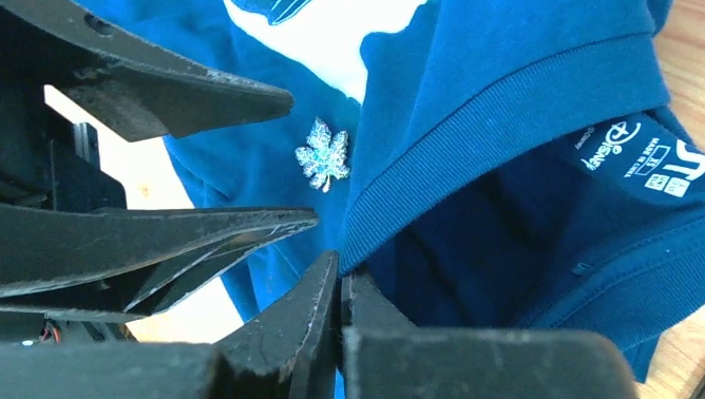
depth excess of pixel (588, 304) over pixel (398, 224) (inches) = 1.1
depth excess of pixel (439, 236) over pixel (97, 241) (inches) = 2.7
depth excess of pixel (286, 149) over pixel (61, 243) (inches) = 6.2
